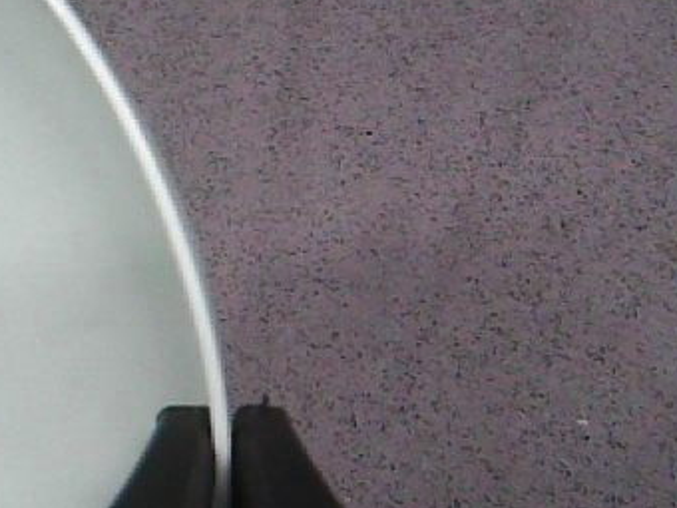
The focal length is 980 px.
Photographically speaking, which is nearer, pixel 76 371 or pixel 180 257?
pixel 180 257

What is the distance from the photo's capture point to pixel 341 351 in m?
0.418

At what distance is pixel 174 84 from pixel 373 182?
0.114 m

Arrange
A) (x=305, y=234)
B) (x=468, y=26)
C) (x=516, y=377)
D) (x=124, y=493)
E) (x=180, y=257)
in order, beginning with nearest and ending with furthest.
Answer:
(x=124, y=493) < (x=180, y=257) < (x=516, y=377) < (x=305, y=234) < (x=468, y=26)

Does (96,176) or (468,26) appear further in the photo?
(468,26)

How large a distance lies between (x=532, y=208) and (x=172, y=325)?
1.172 feet

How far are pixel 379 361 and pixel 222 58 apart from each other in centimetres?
18.9

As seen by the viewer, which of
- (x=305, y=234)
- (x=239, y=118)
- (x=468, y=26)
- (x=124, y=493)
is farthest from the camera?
(x=468, y=26)

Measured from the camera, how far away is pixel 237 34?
520mm

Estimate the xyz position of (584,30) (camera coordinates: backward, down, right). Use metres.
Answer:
(-0.548, -0.120, 0.131)

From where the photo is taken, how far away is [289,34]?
524 mm

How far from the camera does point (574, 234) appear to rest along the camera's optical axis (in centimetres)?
46.7

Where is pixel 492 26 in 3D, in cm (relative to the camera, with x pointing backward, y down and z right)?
(-54.3, -12.2, 8.2)

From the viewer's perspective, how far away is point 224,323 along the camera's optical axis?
419 mm

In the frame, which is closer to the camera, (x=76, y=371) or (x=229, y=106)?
(x=76, y=371)

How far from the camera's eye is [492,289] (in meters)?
0.445

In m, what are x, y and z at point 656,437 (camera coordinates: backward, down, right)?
(-0.412, 0.072, 0.124)

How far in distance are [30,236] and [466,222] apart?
0.342 metres

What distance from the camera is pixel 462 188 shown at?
0.477m

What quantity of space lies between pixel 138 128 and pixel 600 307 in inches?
13.80

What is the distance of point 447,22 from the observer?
1.775 ft

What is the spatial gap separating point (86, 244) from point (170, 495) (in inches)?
2.18

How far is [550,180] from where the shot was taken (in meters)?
0.485
